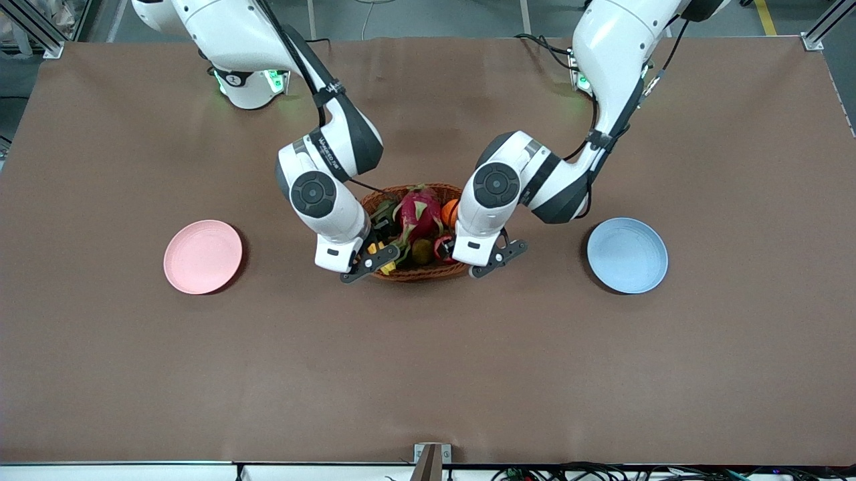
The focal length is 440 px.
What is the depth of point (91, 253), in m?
1.140
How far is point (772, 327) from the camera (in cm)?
104.5
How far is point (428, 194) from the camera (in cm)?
106.2
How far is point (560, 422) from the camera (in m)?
0.979
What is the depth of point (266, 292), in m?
1.100
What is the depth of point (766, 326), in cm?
104.7
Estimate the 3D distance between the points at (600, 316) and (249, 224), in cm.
92.2
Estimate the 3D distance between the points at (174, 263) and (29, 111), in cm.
69.8
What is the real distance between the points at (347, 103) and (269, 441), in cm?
75.5
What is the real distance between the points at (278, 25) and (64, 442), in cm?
102.1
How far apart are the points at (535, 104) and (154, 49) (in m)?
1.187
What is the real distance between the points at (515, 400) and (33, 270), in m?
1.239
